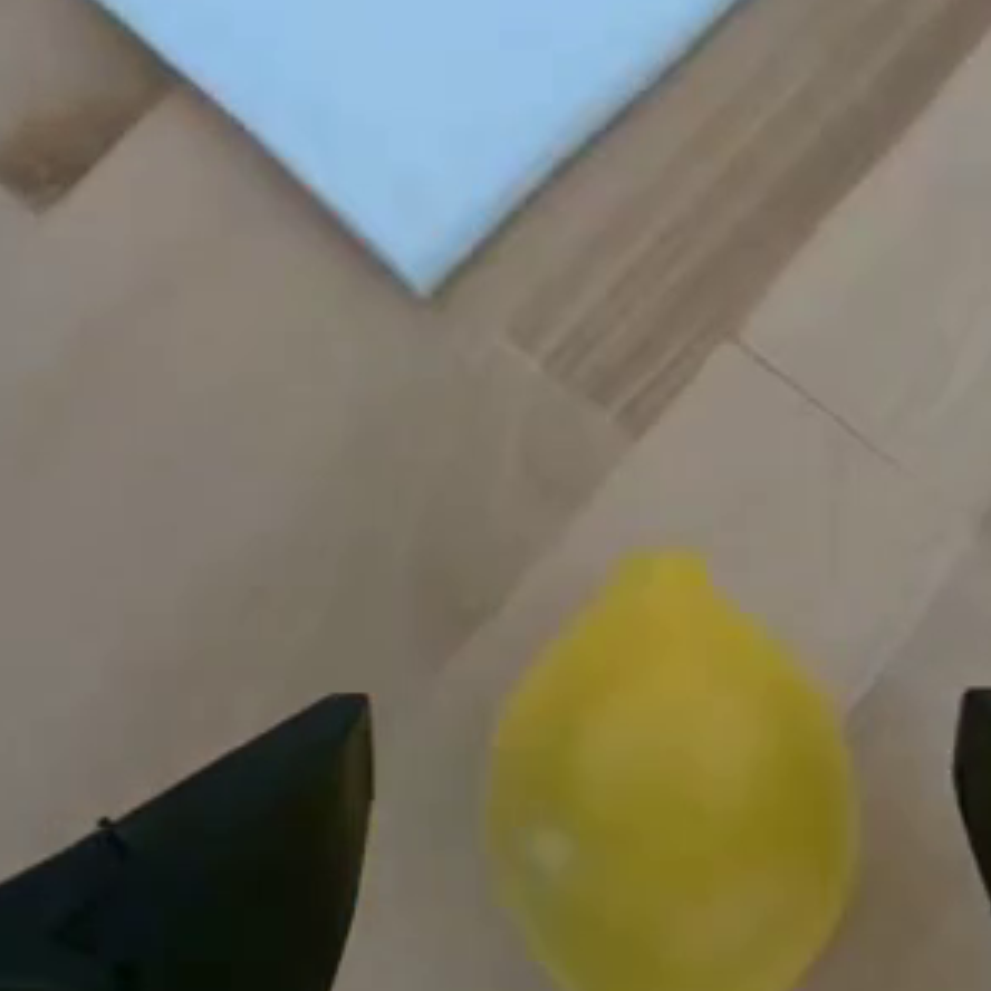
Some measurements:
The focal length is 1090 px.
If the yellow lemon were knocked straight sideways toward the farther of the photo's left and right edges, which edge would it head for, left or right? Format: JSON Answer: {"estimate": "left"}
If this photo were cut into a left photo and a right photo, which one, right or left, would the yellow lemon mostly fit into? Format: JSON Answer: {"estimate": "right"}
